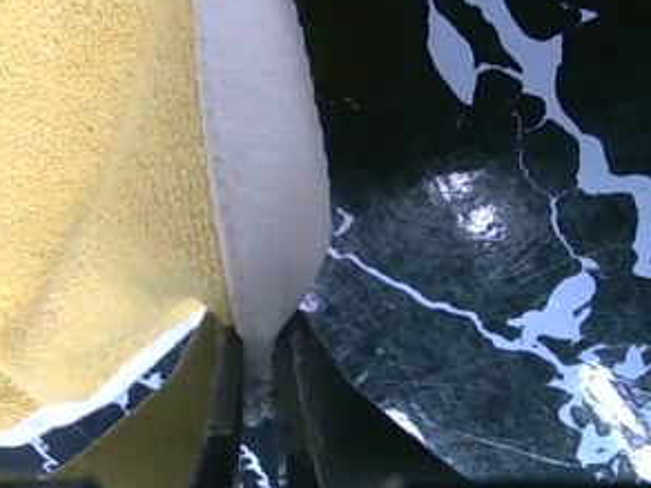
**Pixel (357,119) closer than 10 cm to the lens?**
No.

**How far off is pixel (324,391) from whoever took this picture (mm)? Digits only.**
105

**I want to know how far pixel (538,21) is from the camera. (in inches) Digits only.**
5.2

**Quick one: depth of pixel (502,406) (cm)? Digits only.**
18.2

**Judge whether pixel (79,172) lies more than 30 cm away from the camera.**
No.

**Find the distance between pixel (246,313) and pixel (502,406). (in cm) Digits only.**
6.3

